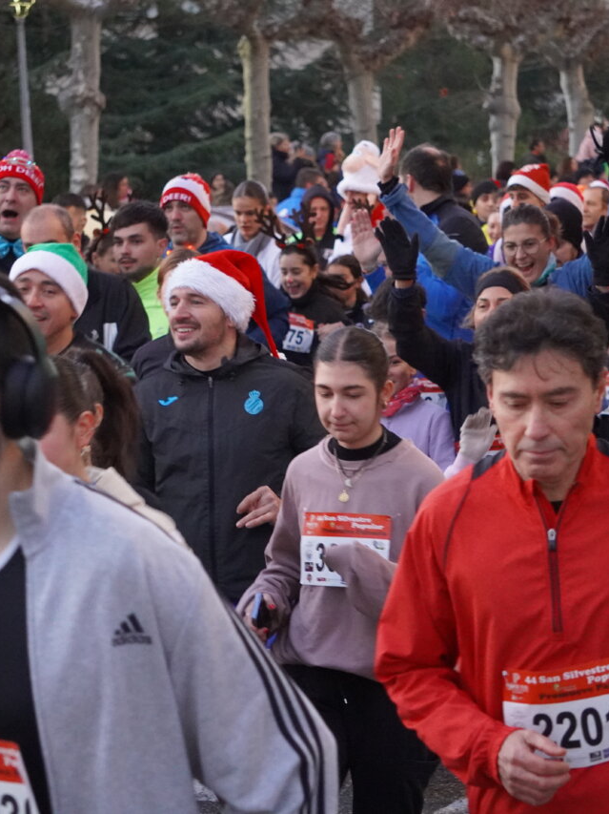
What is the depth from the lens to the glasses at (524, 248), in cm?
905.0
